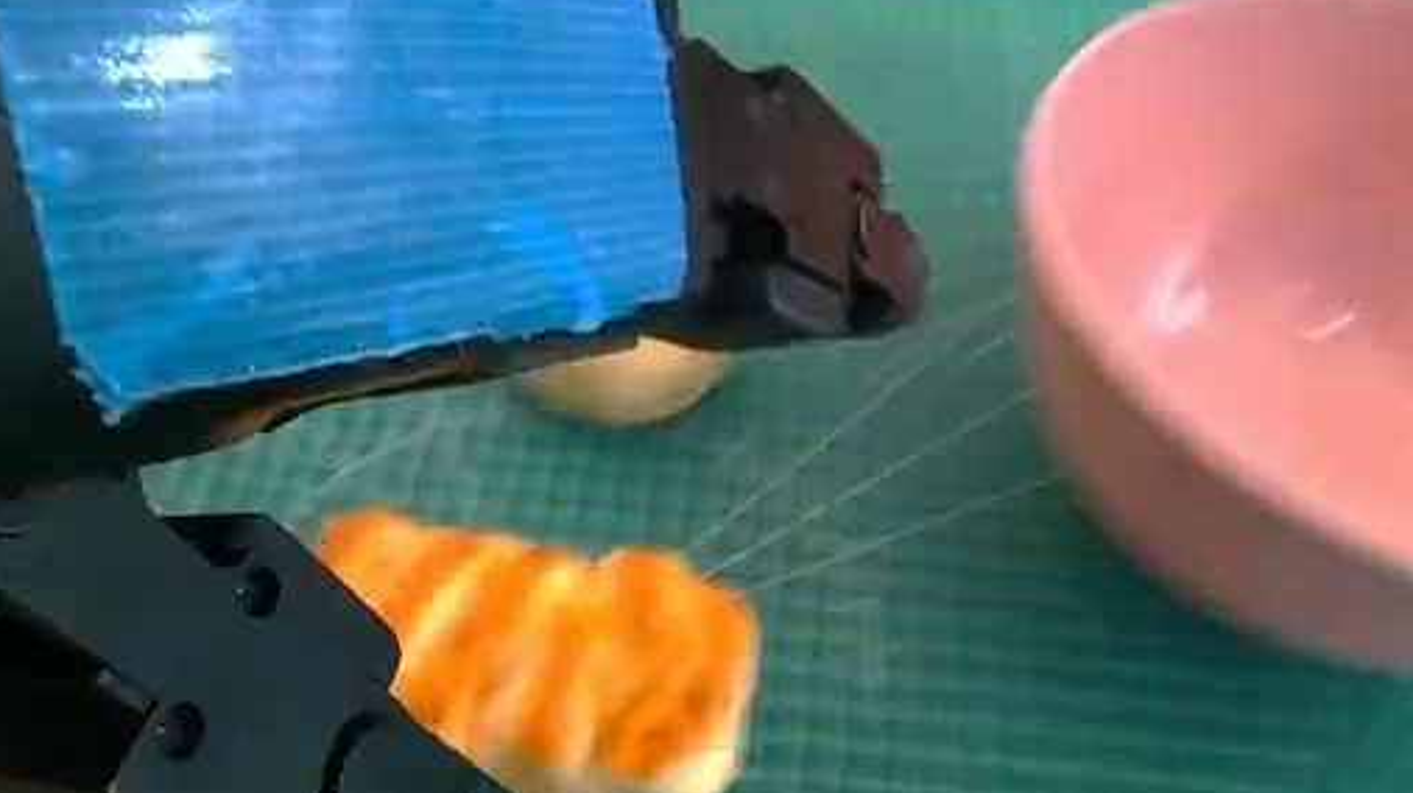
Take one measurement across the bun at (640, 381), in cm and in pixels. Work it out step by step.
True size ≈ 6.3 cm
Opposite edges: (529, 404), (737, 363)
Size in the image = √((737 − 529)² + (404 − 363)²) = 212 px
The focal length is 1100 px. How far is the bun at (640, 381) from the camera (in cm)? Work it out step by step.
Distance = focal length × true size / size in the image = 1100 × 6.3 / 212 = 32.7 cm
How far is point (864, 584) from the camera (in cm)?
29.3
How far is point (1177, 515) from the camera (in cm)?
23.1
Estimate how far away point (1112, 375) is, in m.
0.22
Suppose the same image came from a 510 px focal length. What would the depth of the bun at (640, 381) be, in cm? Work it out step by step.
Distance = focal length × true size / size in the image = 510 × 6.3 / 212 = 15.2 cm
